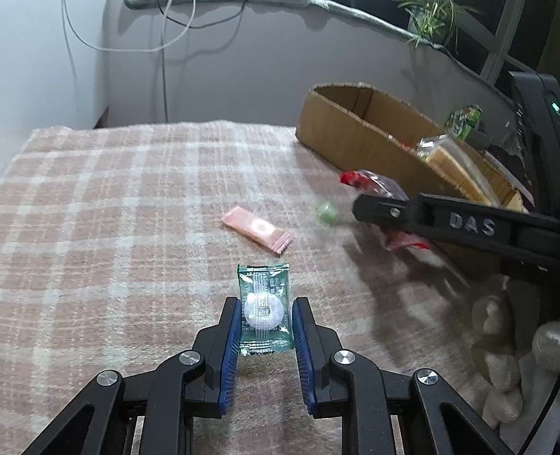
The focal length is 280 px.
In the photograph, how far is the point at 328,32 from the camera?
21.77 inches

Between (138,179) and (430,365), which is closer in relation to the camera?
(430,365)

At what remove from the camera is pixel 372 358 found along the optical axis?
0.457ft

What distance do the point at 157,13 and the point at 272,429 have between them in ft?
2.281

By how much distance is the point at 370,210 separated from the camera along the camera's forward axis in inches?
6.59

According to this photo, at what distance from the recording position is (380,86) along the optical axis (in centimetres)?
69.5

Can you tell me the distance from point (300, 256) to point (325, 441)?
11.6 cm

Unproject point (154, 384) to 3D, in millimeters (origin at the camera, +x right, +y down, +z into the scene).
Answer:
(-33, 42, 59)

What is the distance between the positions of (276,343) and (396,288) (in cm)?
11.1

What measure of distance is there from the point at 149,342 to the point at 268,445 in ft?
0.251

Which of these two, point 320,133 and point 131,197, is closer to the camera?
point 131,197

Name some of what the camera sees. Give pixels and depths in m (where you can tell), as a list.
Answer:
- plaid cloth [103, 223]: 0.160 m
- green packet [263, 309]: 0.117 m
- white cable [154, 50]
- plant [433, 13]

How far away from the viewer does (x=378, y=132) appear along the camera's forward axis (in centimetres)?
21.2

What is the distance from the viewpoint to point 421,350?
14.8 cm

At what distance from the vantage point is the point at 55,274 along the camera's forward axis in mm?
124

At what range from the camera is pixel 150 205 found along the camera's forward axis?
0.182 metres

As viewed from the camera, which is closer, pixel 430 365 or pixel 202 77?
pixel 430 365

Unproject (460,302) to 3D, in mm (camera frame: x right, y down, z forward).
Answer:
(148, 60, 184)
